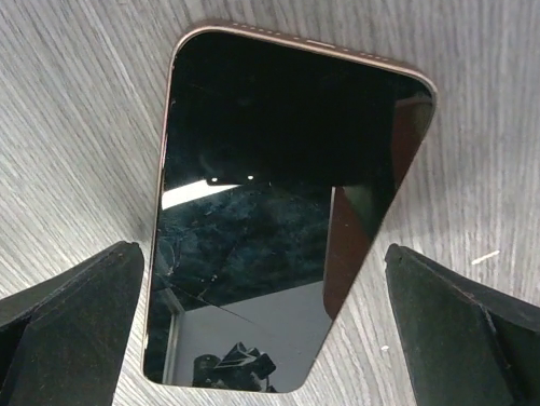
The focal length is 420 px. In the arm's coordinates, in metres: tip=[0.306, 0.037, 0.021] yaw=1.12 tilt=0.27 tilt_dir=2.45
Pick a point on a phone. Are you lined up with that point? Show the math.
Phone: at (291, 137)
Spot straight below the gripper: (262, 248)
Offset right in the picture ~ 0.009 m
Offset up in the picture ~ 0.044 m
Picture right, in the arm's axes = (cos(yaw), sin(yaw)) = (cos(1.12), sin(1.12)) = (0.436, 0.900)
Picture up, in the arm's axes = (-sin(yaw), cos(yaw)) = (-0.900, 0.436)
Move = offset right * picture right + offset up * picture up = 0.009 * (0.436, 0.900) + 0.044 * (-0.900, 0.436) = (-0.036, 0.027) m
Goal = tip + move = (0.306, 0.037) + (-0.036, 0.027) = (0.270, 0.064) m
Distance to move = sqrt((-0.036)**2 + 0.027**2) = 0.045 m
Lined up (within 0.02 m)? 0.045 >= 0.02, so no
